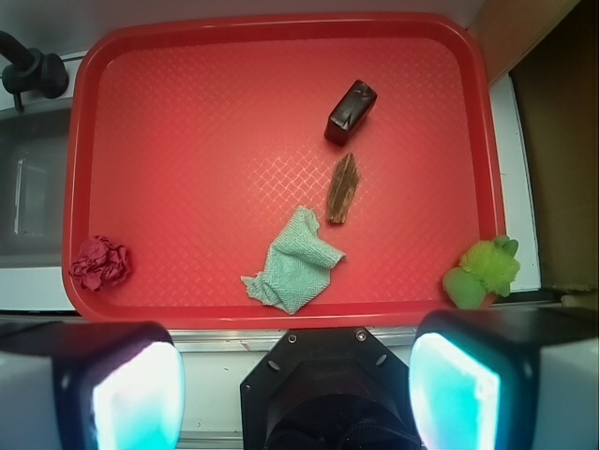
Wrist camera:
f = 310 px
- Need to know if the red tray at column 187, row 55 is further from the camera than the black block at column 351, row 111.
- yes
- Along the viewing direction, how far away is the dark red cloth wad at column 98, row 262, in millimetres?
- about 268mm
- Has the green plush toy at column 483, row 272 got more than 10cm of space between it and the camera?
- yes
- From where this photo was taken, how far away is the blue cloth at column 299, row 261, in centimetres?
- about 27.0cm
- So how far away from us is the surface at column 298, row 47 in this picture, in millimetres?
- about 306mm
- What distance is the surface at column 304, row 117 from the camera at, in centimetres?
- about 29.7cm
